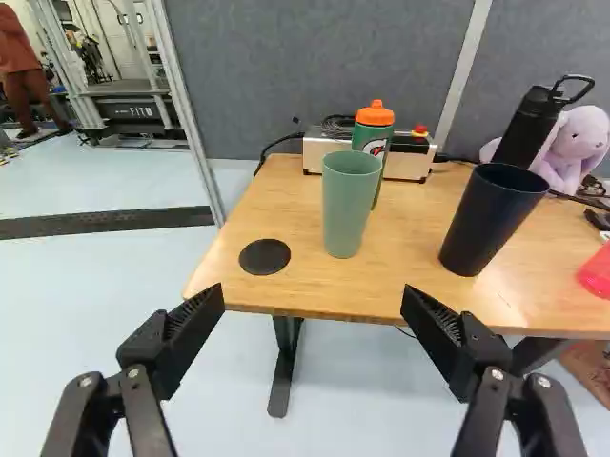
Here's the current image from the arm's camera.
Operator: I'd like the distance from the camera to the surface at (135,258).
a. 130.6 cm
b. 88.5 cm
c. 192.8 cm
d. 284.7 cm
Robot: a
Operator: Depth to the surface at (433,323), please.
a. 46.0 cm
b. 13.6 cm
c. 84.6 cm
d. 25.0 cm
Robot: b
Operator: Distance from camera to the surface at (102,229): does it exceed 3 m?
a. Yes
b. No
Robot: b
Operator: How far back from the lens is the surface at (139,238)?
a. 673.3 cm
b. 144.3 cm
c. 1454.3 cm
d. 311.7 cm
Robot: b
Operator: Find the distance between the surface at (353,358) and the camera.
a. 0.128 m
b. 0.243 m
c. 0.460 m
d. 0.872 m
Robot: d
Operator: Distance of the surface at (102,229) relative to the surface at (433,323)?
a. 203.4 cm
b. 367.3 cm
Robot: a
